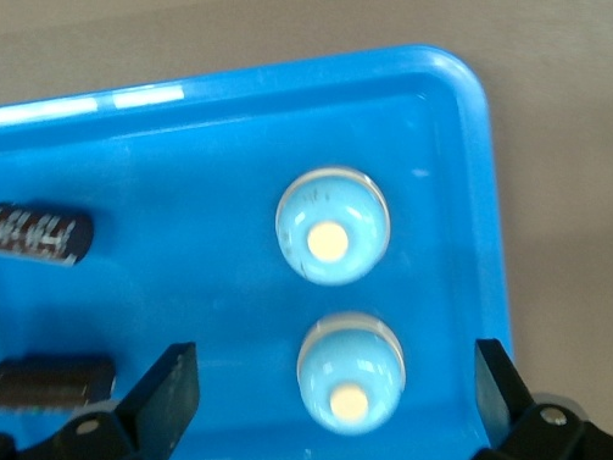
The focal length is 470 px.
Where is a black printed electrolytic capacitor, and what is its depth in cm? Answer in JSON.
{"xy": [35, 234], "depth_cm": 25.3}
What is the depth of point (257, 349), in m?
0.293
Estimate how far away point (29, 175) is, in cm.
27.6
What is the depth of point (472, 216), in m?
0.248
